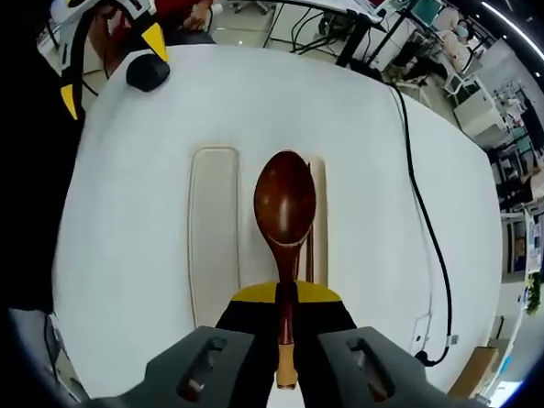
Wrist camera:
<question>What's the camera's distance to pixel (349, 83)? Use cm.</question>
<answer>roughly 27.8 centimeters</answer>
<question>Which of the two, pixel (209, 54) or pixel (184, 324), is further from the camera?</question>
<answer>pixel (209, 54)</answer>
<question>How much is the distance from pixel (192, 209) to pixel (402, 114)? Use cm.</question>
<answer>roughly 39.4 centimeters</answer>
